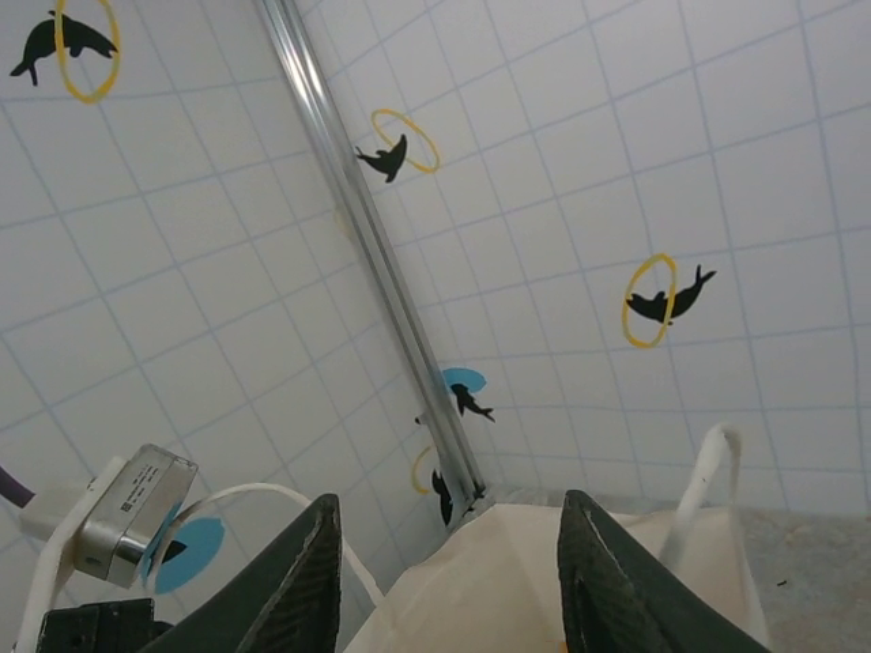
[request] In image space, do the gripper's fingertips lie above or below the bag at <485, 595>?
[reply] above
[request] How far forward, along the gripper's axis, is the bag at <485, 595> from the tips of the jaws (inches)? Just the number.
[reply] 4.4
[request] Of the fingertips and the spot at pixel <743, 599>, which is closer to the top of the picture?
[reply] the fingertips
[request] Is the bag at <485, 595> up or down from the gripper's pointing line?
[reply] down
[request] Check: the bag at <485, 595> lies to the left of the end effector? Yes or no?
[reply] no
